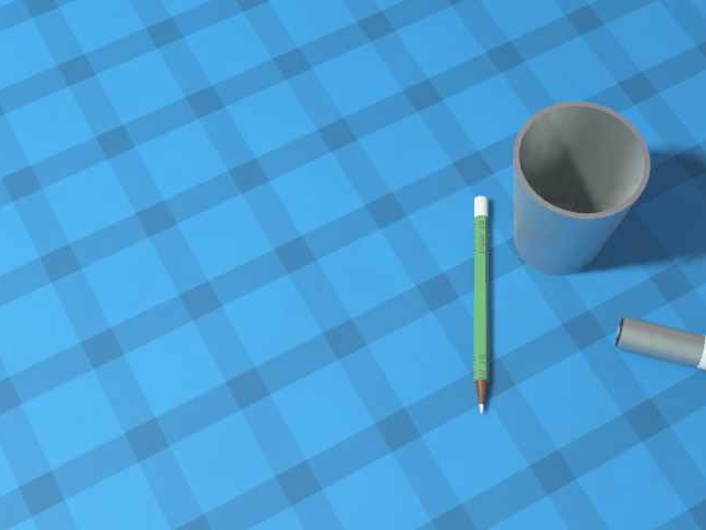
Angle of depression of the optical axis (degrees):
64
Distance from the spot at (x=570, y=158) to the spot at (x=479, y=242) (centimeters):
7
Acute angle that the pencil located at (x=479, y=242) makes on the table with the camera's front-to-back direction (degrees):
4
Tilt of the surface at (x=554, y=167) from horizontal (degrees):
83
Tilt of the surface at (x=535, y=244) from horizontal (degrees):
83
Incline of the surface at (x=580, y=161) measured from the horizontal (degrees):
83
